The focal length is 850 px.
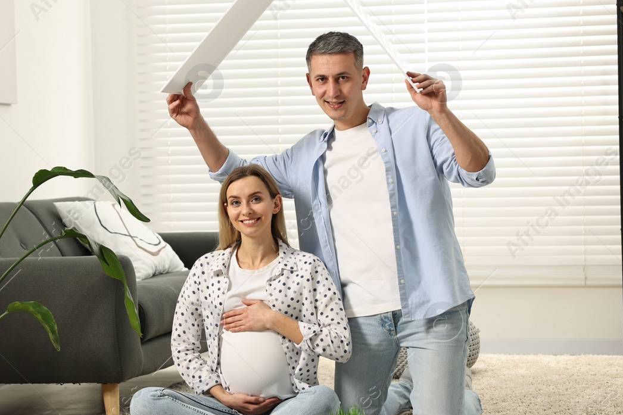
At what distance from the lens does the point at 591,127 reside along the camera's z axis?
4127mm

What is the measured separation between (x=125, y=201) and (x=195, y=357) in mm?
483

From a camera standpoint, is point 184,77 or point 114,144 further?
point 114,144

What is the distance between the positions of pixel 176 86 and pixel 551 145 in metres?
2.45

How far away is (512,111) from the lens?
4.18 meters

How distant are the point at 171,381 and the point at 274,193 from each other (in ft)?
4.86

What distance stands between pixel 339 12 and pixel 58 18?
1.42 metres

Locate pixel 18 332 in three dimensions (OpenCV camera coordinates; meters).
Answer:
(-0.91, 0.39, 2.65)

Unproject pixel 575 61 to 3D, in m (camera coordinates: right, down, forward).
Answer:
(1.29, -0.71, 4.15)

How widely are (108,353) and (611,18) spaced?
2.89m

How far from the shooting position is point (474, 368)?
3646mm

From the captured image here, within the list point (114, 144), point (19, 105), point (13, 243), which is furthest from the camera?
point (114, 144)

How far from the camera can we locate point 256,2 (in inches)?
87.1

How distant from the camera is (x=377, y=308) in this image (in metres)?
2.41

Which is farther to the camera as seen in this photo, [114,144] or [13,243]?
[114,144]

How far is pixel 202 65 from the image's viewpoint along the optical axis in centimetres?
227

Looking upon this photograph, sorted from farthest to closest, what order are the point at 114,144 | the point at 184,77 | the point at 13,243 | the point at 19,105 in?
the point at 114,144
the point at 19,105
the point at 13,243
the point at 184,77

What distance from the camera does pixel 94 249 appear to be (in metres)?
2.53

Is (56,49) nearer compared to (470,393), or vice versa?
(470,393)

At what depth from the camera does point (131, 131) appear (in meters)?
4.65

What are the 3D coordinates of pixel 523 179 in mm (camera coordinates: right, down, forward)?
(1046, -138, 4187)

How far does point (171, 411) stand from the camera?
2.24 metres

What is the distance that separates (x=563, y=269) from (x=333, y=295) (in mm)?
2193
